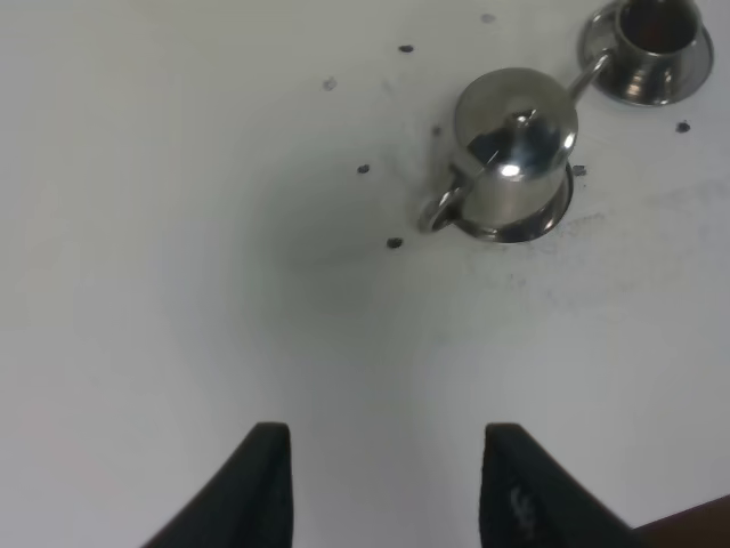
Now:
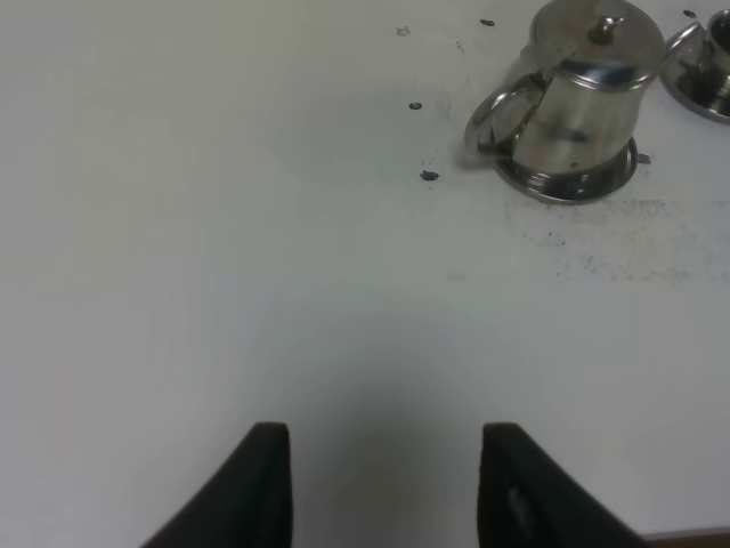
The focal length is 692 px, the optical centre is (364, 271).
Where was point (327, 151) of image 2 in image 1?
[299, 243]
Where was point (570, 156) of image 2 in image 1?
[514, 213]
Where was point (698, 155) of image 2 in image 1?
[628, 150]
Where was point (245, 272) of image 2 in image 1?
[265, 389]
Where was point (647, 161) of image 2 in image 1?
[583, 172]
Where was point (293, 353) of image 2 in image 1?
[327, 455]
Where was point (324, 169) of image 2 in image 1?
[301, 264]
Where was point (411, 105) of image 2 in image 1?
[359, 169]
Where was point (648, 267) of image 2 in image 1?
[600, 286]
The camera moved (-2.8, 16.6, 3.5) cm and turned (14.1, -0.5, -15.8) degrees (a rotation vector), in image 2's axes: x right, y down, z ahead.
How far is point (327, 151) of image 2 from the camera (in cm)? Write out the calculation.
Match in image 1: (299, 243)
Lens distortion: small
Corrected for the turn = (299, 243) rotated by (-14.1, 0.5, 15.8) degrees = (291, 397)
Disparity in y = 397 - 151 = 246 px
Pixels from centre = 397 - 271 = 126 px
Depth = (focal length * move down - pixels from centre * move ahead) / disparity = (692 * 16.6 - 126 * 3.5) / 246 = (11487.2 - 441) / 246 = 11046.2 / 246 = 44.9 cm
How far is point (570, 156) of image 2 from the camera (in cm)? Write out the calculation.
Match in image 1: (514, 213)
Lens distortion: small
Corrected for the turn = (514, 213) rotated by (-14.1, 0.5, 15.8) degrees = (510, 427)
Disparity in y = 427 - 156 = 271 px
Pixels from centre = 427 - 271 = 156 px
Depth = (focal length * move down - pixels from centre * move ahead) / disparity = (692 * 16.6 - 156 * 3.5) / 271 = (11487.2 - 546) / 271 = 10941.2 / 271 = 40.4 cm
